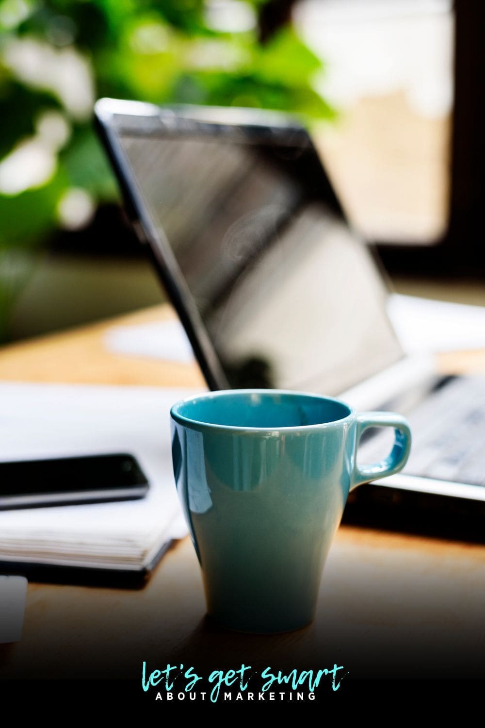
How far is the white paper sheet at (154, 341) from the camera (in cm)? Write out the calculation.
Endpoints: (105, 337), (191, 348)
Physical span ≈ 8.8 cm
Span in pixels = √((191 − 105)² + (348 − 337)²) = 87 px
Focal length ≈ 1780 px
Distance from the camera = focal length × physical span / span in pixels = 1780 × 8.8 / 87 = 180.0 cm
